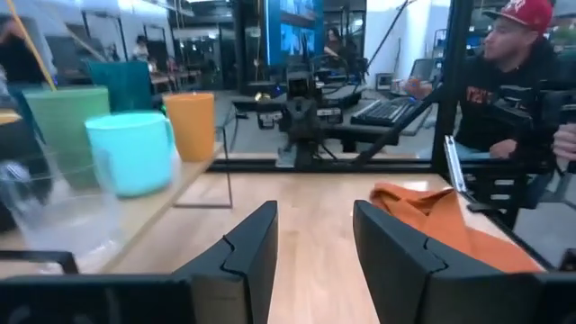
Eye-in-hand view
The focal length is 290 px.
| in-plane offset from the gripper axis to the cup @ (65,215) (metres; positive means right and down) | -0.184, 0.057 |
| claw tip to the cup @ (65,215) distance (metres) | 0.216 |
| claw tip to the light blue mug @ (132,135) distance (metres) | 0.282 |
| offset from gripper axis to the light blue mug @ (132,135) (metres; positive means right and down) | -0.184, 0.022 |
